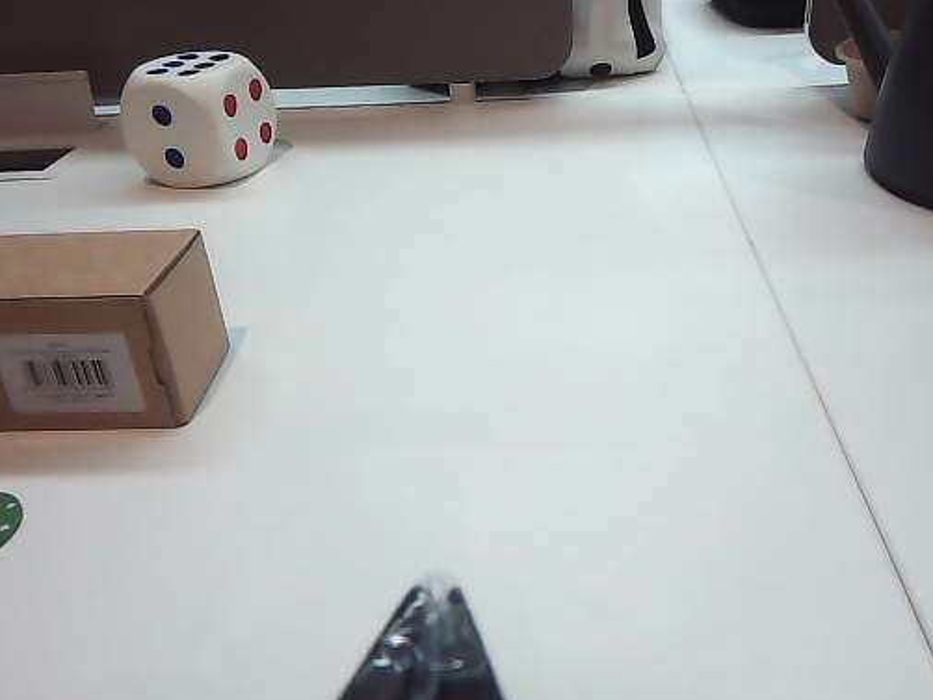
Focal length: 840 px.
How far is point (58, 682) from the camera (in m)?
0.264
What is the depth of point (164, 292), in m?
0.359
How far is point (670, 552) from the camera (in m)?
0.298
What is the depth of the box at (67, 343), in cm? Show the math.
Actual size ≈ 9.0 cm
Edges: (65, 232), (70, 429)
Size in pixels = √((70 − 65)² + (429 − 232)²) = 197 px
Distance from the camera = focal length × actual size ÷ size in pixels = 840 × 9.0 ÷ 197 = 38.4 cm
